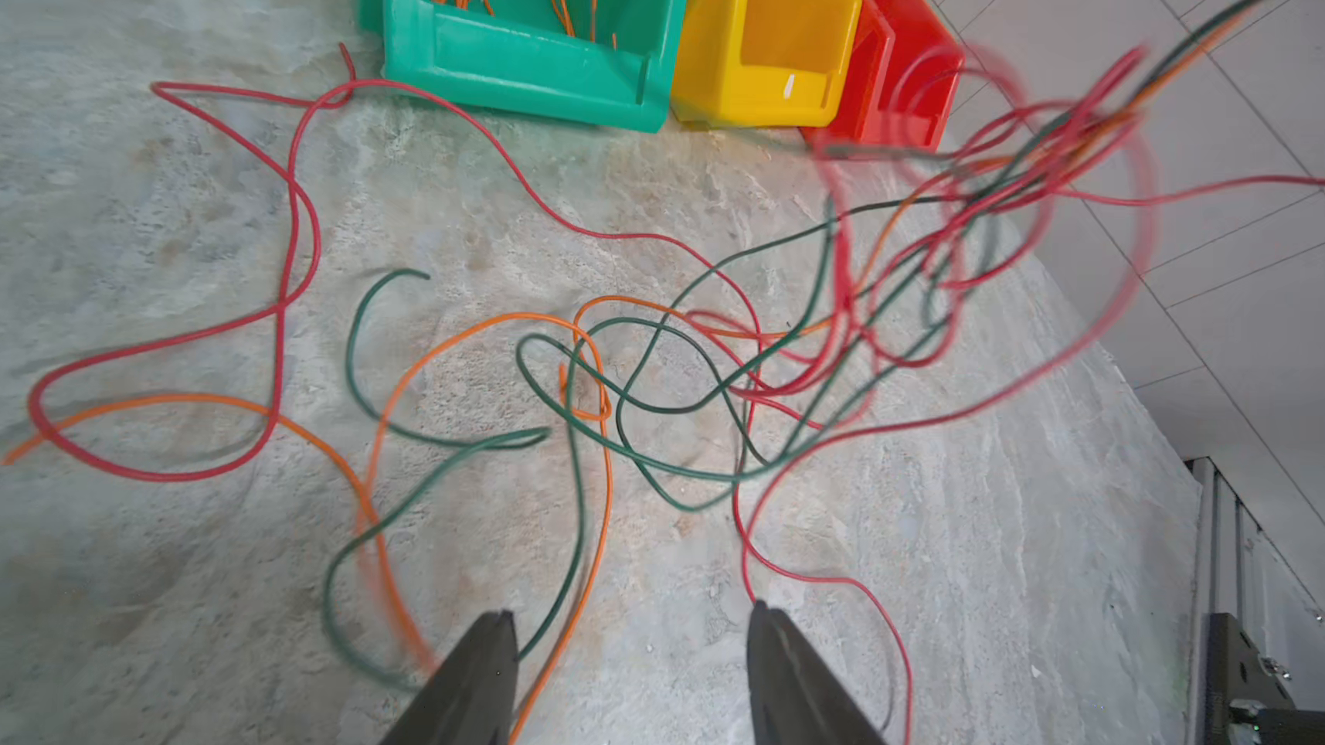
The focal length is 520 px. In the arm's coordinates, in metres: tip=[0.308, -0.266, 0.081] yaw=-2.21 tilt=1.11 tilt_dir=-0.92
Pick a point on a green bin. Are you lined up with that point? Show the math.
Green bin: pixel (510, 61)
Spot straight below the gripper: (518, 649)
Error right in the image ≈ -0.039 m
Error up in the image ≈ 0.177 m
Image right, in the arm's axes = (cos(yaw), sin(yaw)) = (cos(-2.21), sin(-2.21)) = (-0.597, -0.803)
Image up, in the arm's axes = (-sin(yaw), cos(yaw)) = (0.803, -0.597)
Move = error right * image right + error up * image up = -0.039 * (-0.597, -0.803) + 0.177 * (0.803, -0.597) = (0.165, -0.074) m
New position = tip + move = (0.308, -0.266) + (0.165, -0.074) = (0.473, -0.340) m
Length of the move = sqrt(0.165^2 + (-0.074)^2) = 0.181 m
Lined up (within 0.02 m)? 0.181 >= 0.02, so no
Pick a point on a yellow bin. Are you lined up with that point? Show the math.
Yellow bin: pixel (772, 6)
Spot straight below the gripper: (518, 649)
Error right in the image ≈ 0.111 m
Error up in the image ≈ 0.337 m
Image right, in the arm's axes = (cos(yaw), sin(yaw)) = (cos(-2.21), sin(-2.21)) = (-0.597, -0.803)
Image up, in the arm's axes = (-sin(yaw), cos(yaw)) = (0.803, -0.597)
Move = error right * image right + error up * image up = 0.111 * (-0.597, -0.803) + 0.337 * (0.803, -0.597) = (0.204, -0.290) m
New position = tip + move = (0.308, -0.266) + (0.204, -0.290) = (0.512, -0.556) m
Length of the move = sqrt(0.204^2 + (-0.290)^2) = 0.355 m
Lined up (within 0.02 m)? 0.355 >= 0.02, so no
